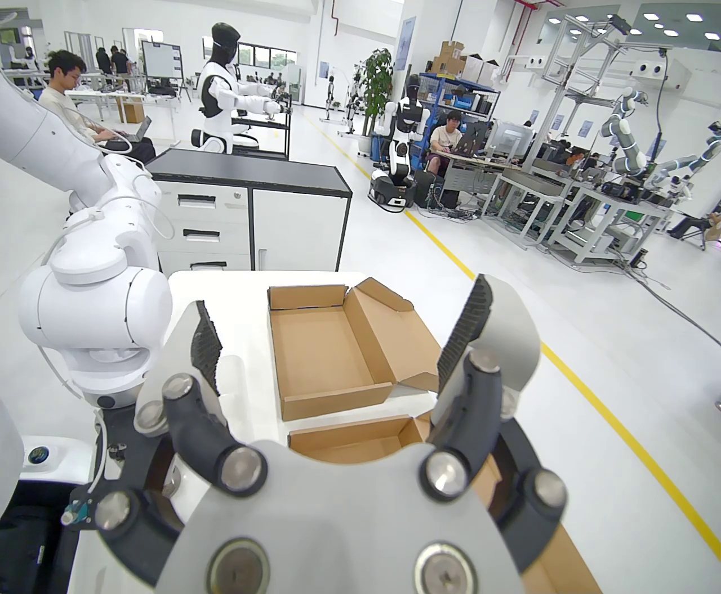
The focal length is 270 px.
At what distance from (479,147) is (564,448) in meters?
3.944

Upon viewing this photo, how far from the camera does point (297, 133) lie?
518.0 centimetres

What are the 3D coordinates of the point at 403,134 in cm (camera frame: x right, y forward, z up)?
(69.1, 326.3, 187.4)

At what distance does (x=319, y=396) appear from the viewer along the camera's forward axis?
46.6cm

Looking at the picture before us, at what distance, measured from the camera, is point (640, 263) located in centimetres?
362.6

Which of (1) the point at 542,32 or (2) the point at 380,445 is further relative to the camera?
(1) the point at 542,32

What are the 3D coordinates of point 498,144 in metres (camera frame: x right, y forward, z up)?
(2.203, 3.774, 2.064)

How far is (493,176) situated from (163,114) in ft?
17.786

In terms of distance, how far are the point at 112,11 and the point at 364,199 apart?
5.991 meters

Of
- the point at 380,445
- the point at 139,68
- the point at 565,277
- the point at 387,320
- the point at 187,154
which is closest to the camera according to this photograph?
the point at 380,445

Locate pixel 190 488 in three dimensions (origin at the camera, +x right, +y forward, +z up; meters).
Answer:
(-0.227, 0.389, -0.295)

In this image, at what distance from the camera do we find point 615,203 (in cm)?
282.6

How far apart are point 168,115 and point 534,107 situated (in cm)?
620.6

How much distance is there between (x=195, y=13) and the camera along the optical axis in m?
4.728

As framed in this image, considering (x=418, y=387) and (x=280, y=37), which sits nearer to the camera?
(x=418, y=387)

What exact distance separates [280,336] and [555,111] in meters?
4.840

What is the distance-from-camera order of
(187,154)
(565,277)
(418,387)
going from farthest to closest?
(565,277) → (187,154) → (418,387)

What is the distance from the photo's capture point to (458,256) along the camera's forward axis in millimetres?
2798

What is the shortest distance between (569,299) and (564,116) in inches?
129.42

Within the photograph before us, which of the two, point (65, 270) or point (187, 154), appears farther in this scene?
point (187, 154)

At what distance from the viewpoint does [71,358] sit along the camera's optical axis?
0.783 feet

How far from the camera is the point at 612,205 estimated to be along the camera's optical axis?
9.389ft

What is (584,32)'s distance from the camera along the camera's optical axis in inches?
110.85
